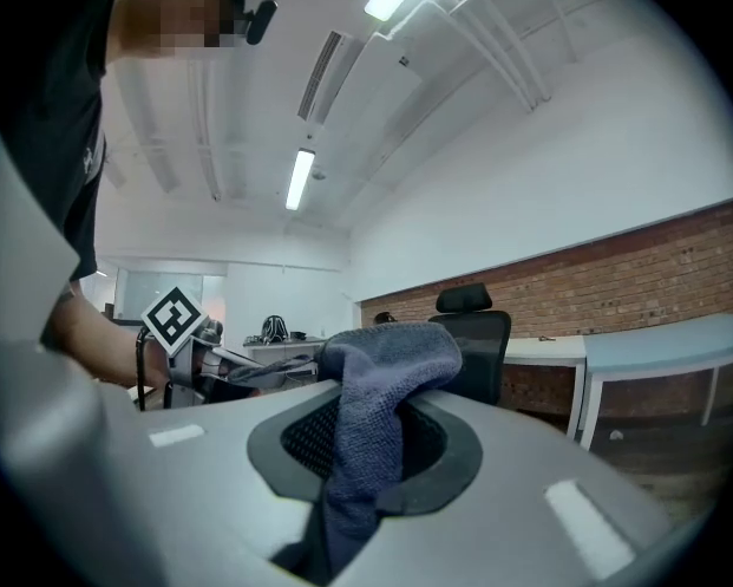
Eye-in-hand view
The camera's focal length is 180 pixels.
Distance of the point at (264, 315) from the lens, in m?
2.900 m
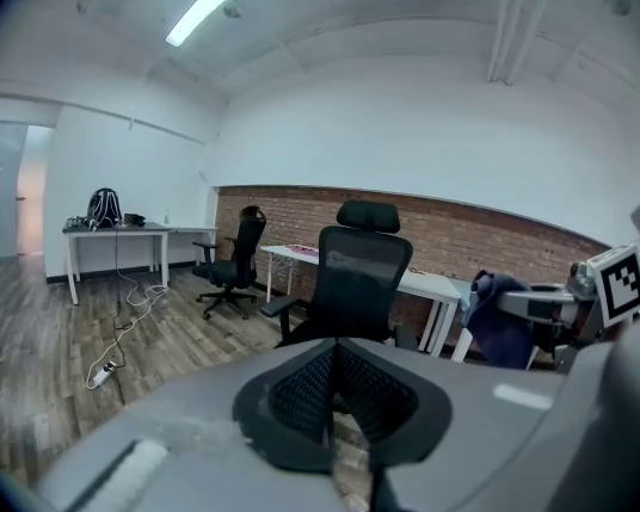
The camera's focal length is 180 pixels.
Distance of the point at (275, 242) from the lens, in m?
2.273 m
